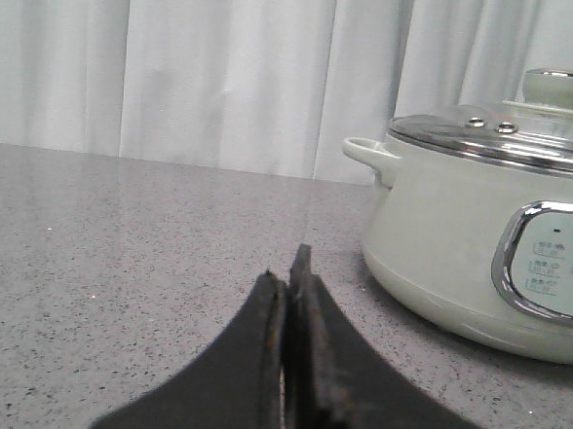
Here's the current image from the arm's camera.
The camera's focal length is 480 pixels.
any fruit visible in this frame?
No, there's no fruit in view.
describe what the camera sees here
A pale, rounded pot-like appliance with a shiny lid sits at the right on a speckled surface, with dark gripper tips at the bottom and a whitish backdrop behind.
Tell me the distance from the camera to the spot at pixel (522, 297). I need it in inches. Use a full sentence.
From the viewpoint of this photo, the spot at pixel (522, 297) is 11.3 inches away.
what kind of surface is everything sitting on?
A speckled, greyish countertop-like surface.
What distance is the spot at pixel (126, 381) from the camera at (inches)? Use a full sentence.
From the lens, the spot at pixel (126, 381) is about 10.4 inches away.
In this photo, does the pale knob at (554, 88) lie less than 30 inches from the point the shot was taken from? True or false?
true
